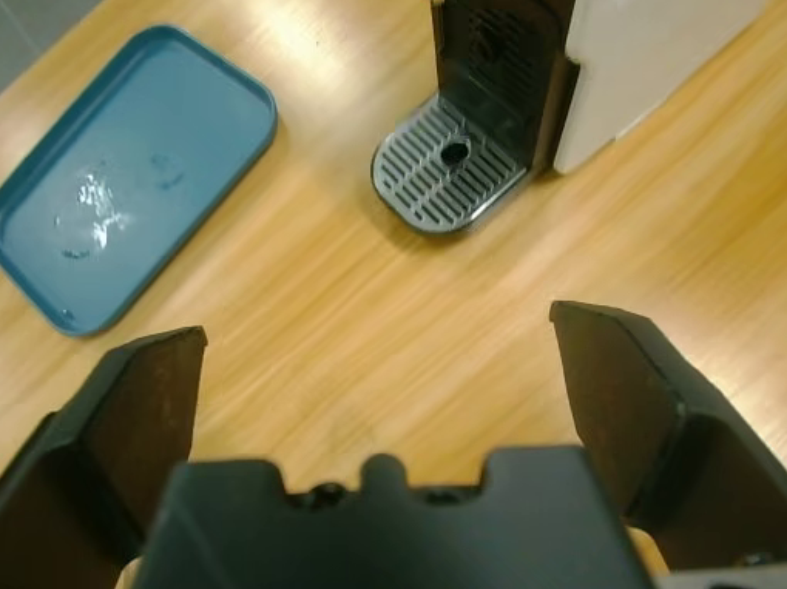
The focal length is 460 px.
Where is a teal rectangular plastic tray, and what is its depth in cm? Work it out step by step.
Location: (125, 168)
Opposite edges: (25, 292), (226, 61)
Size in the image = √((226 - 25)² + (292 - 61)²) = 306 px
Actual size ≈ 23.9 cm
Distance from the camera = focal length · actual size / size in the image = 460 · 23.9 / 306 = 35.9 cm
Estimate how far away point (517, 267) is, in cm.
29.4
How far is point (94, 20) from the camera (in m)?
0.407
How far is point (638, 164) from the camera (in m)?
0.292
